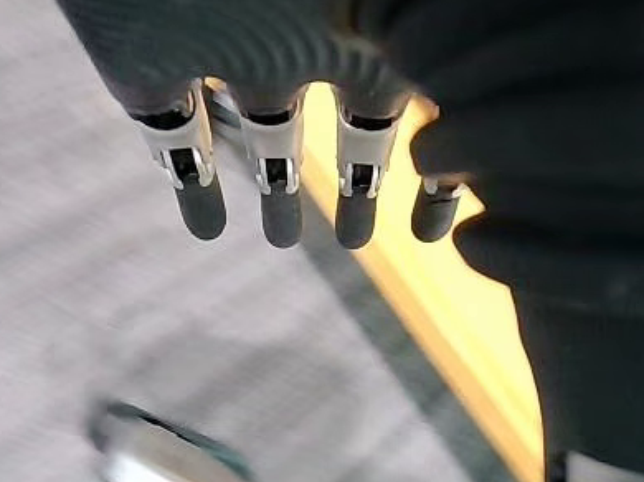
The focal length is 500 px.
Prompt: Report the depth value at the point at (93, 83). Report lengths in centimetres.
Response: 68.4

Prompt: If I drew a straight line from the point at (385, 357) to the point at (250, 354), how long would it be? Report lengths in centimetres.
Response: 17.7

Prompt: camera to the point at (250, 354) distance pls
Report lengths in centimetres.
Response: 58.7

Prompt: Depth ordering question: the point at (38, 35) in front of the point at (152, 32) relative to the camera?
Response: No.

